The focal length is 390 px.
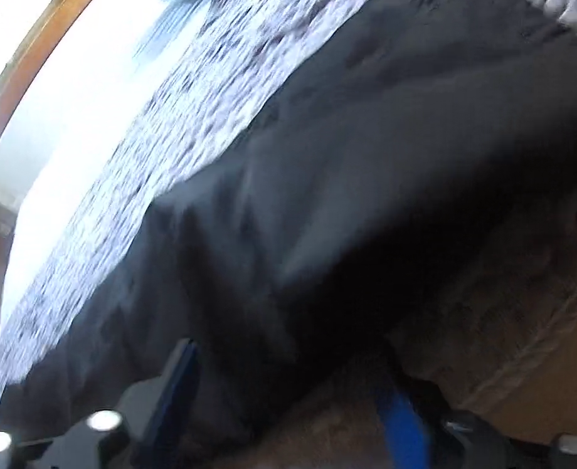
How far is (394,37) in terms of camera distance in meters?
0.232

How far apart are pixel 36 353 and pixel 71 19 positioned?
6.283 feet

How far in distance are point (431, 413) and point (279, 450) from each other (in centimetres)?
11.9

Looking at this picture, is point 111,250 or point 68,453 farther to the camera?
point 111,250

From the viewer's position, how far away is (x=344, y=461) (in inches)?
5.71

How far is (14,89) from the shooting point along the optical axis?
167.0 cm

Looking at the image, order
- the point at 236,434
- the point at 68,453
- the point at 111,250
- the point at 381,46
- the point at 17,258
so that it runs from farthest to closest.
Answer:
the point at 17,258
the point at 111,250
the point at 381,46
the point at 236,434
the point at 68,453

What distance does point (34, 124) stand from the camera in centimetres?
179.5

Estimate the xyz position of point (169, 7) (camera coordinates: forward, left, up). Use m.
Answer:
(1.221, 0.443, 0.863)

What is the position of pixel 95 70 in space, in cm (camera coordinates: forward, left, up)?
(178.0, 105.1, 91.1)

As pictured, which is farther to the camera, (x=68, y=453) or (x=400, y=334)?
(x=400, y=334)

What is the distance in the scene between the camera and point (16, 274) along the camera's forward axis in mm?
1022

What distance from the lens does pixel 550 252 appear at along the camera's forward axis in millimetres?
128

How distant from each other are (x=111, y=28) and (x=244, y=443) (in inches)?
84.85

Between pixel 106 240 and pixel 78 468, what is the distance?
0.432 meters

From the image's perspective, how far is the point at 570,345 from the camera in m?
0.116

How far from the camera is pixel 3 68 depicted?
163.2 centimetres

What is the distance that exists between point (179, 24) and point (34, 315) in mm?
874

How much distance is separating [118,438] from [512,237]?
154mm

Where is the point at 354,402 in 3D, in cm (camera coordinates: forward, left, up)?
(15.7, -2.9, -7.4)

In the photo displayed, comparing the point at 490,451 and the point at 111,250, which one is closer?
the point at 490,451

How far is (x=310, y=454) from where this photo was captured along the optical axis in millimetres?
156

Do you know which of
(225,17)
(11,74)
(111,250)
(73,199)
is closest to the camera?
(111,250)
